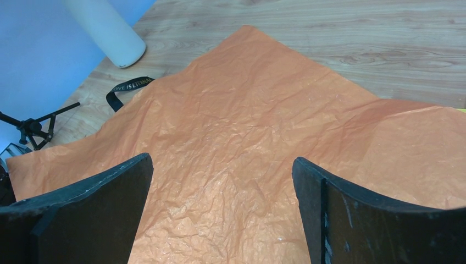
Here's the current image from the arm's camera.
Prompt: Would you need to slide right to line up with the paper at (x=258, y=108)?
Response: Yes.

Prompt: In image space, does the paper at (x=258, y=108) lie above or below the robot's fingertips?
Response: Above.

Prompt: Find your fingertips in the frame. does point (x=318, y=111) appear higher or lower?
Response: Higher.

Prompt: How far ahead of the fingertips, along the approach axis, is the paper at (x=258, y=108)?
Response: 18.2 centimetres.

